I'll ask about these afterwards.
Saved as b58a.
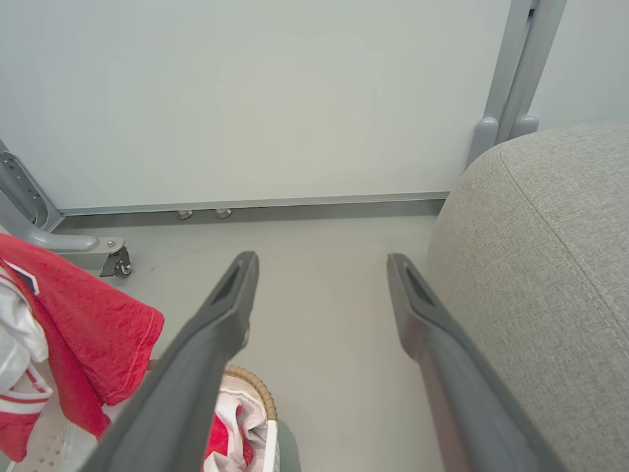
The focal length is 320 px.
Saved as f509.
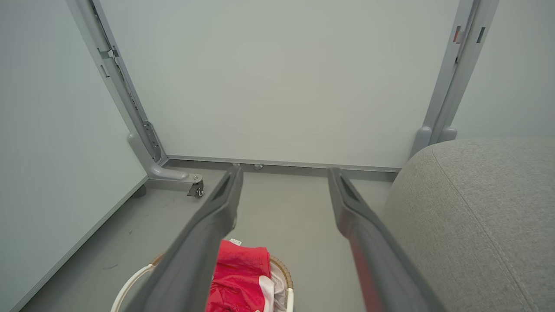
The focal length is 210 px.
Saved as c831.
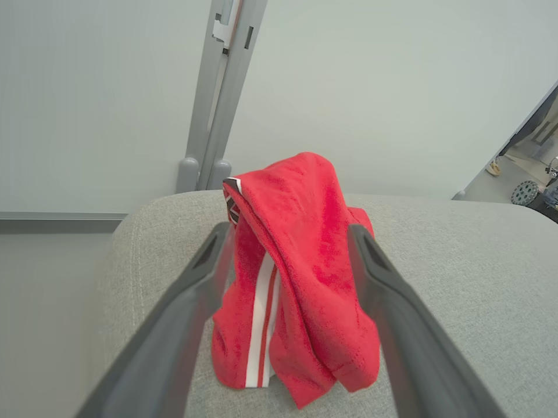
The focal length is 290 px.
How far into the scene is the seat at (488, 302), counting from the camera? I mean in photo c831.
32.7 centimeters.
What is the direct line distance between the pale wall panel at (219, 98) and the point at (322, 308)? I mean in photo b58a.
41.6 centimeters
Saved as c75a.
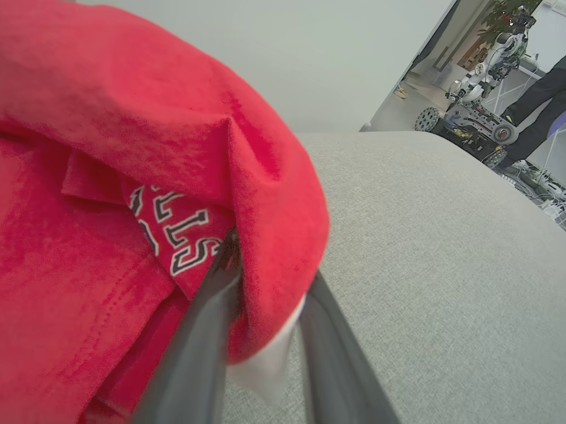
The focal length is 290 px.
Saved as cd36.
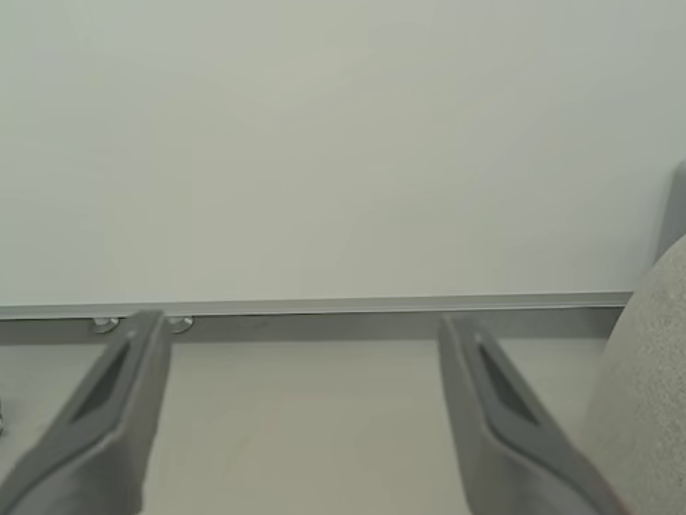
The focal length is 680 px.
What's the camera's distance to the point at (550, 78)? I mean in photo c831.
It's 80.2 centimeters away.
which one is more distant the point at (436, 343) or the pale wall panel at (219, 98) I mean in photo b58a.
The pale wall panel at (219, 98) lies farther out.
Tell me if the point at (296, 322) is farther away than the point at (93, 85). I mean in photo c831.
nope
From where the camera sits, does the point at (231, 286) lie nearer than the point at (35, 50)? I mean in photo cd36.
nope
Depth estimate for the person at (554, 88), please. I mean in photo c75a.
The camera is 195.2 centimeters from the person at (554, 88).
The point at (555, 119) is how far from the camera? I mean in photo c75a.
It's 196.6 centimeters away.
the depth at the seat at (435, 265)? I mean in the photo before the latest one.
31.5 centimeters from the camera.
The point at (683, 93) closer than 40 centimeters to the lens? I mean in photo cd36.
nope
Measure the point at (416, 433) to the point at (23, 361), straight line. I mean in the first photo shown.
Straight line: 44.2 centimeters.
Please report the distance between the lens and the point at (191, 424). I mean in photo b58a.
Around 6.2 centimeters.
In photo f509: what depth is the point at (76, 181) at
54.0 centimeters.
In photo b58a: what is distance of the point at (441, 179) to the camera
The point at (441, 179) sits about 65.0 centimeters away.
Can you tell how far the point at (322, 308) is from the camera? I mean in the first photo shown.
It's about 58.0 centimeters away.
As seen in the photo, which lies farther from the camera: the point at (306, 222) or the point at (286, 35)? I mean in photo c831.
The point at (286, 35) sits farther back.
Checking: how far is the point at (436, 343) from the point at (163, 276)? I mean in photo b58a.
It's about 69.2 centimeters.
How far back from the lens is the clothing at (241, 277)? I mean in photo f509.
Around 39.9 centimeters.
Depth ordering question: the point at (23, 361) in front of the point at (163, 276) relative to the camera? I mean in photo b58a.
yep
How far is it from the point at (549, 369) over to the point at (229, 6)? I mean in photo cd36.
Roughly 49.8 centimeters.
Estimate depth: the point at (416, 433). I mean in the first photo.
Somewhere near 42.7 centimeters.
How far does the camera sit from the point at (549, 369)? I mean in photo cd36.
The depth is 75.3 centimeters.
